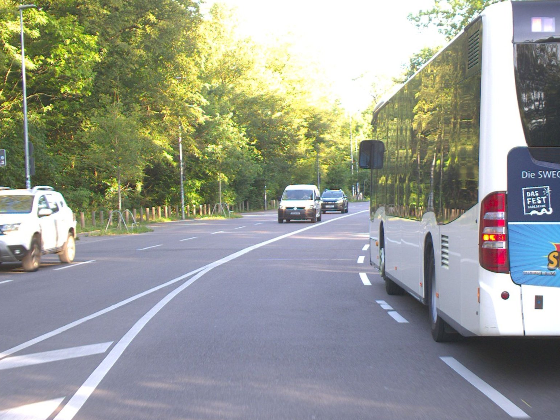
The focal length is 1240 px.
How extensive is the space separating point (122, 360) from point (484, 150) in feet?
13.2

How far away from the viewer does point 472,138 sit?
10108 millimetres

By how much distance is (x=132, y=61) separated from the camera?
62.5m

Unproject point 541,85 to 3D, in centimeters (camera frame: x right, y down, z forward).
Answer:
(173, -82, 818)

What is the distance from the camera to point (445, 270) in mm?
11948

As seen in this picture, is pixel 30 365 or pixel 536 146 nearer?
pixel 536 146

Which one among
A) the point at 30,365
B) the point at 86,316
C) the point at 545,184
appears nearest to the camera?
the point at 545,184

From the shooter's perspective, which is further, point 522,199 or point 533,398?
point 533,398

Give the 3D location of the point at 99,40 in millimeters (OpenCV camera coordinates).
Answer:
(-8505, -7937, 58495)

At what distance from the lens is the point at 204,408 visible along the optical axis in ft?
29.0

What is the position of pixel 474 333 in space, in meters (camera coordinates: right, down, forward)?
(1.55, 0.98, 9.87)

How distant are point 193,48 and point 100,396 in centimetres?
5453

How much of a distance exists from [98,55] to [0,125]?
296 inches

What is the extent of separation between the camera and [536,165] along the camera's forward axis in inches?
322

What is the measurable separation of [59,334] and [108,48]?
48495 mm

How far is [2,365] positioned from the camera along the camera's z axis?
11146 millimetres

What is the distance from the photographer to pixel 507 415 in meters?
8.54

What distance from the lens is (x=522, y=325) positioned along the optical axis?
27.0 ft

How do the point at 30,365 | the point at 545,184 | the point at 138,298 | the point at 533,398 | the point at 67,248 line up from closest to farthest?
the point at 545,184 → the point at 533,398 → the point at 30,365 → the point at 138,298 → the point at 67,248

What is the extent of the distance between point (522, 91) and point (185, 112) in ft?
196

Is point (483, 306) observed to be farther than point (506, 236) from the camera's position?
Yes

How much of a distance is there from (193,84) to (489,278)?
59.7 metres

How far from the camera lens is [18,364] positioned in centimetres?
1125
